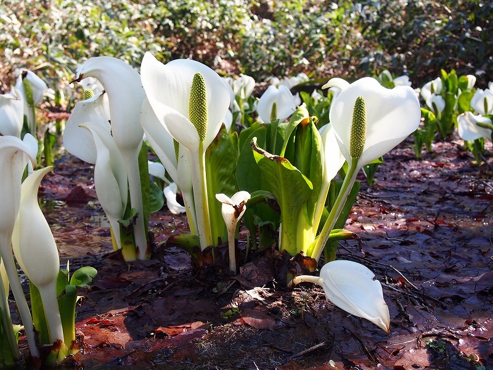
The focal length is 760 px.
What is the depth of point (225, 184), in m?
0.917
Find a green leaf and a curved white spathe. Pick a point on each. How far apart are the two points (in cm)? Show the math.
Green leaf: pixel (285, 193), depth ≈ 85.2 cm
Curved white spathe: pixel (110, 176), depth ≈ 91.3 cm
Gap in the image plane ≈ 20.9 cm
Depth gap = 91.3 − 85.2 = 6.1 cm
Distance = √(gap in the image plane² + depth gap²) = √(20.9² + 6.1²) = 21.8 cm
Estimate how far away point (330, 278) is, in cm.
80.6
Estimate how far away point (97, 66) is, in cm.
84.7
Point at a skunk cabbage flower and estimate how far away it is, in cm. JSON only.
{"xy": [124, 125], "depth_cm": 88.5}
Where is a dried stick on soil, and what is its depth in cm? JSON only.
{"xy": [308, 350], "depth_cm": 78.1}
